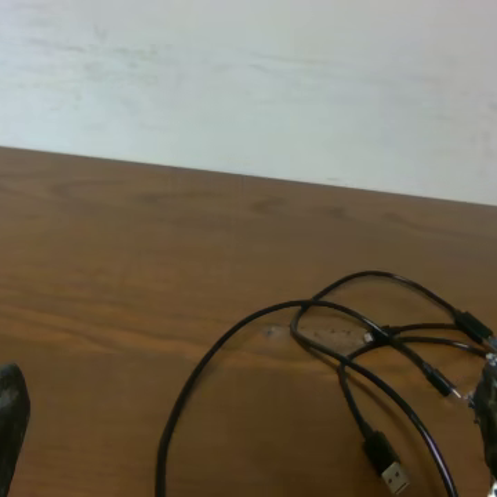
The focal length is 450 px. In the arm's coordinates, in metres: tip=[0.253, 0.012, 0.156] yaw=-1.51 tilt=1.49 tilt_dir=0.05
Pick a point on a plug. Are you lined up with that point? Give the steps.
Plug: at (376, 446)
Where the gripper would land if lowered straight down: below the image
Offset right in the image ≈ 0.091 m
Offset up in the image ≈ 0.109 m
Image right, in the arm's axes = (cos(yaw), sin(yaw)) = (cos(-1.51), sin(-1.51)) = (0.061, -0.998)
Image up, in the arm's axes = (-sin(yaw), cos(yaw)) = (0.998, 0.061)
Move = offset right × image right + offset up × image up = 0.091 × (0.061, -0.998) + 0.109 × (0.998, 0.061) = (0.114, -0.084) m
New position = tip + move = (0.253, 0.012) + (0.114, -0.084) = (0.367, -0.072) m
Distance to move = √(0.114² + (-0.084)²) = 0.142 m
Lined up (within 0.02 m)? 0.142 ≥ 0.02, so no
